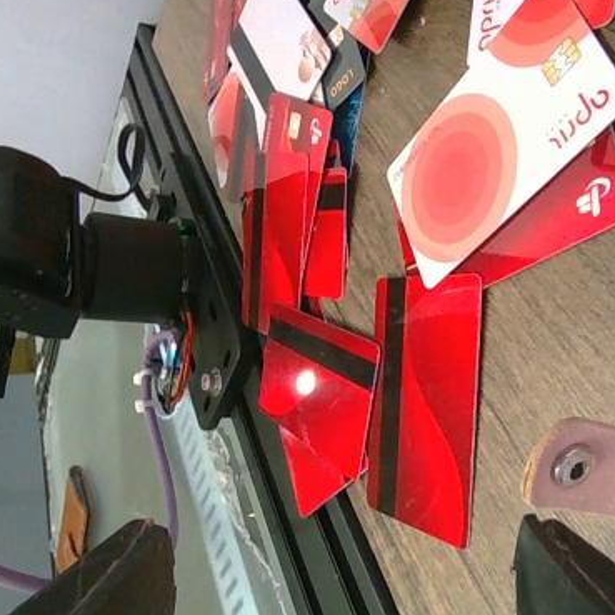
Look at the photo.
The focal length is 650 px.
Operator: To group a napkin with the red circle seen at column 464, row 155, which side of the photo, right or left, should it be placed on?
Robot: right
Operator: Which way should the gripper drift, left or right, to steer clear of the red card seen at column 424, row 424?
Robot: left
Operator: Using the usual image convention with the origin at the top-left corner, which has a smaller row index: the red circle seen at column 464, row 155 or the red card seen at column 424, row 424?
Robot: the red circle
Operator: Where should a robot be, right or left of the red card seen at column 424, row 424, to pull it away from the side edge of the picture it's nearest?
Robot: left
